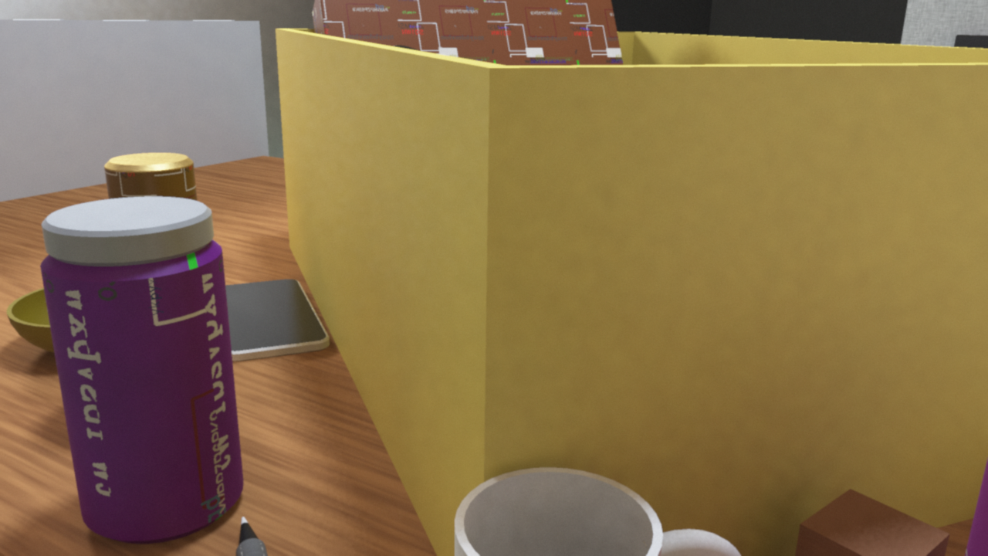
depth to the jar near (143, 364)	341 mm
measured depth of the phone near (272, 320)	622 mm
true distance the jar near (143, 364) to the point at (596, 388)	191 mm
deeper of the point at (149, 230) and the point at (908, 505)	the point at (908, 505)
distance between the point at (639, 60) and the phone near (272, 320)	513 mm
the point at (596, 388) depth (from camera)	297 mm
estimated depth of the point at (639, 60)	898 mm
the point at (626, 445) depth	310 mm
